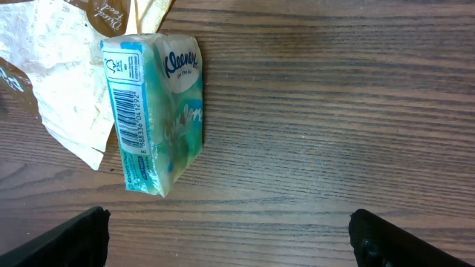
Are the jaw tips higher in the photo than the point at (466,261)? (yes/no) yes
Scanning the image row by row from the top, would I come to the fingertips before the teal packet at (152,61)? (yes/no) no
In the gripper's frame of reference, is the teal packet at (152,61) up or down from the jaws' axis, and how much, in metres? up 0.057 m
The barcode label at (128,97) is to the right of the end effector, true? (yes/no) no
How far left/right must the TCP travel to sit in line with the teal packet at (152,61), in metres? left 0.032 m
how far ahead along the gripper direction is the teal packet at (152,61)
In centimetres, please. 2.4 cm
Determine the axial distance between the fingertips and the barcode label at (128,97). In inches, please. 0.9 in
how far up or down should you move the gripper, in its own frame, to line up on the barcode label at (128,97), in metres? up 0.043 m
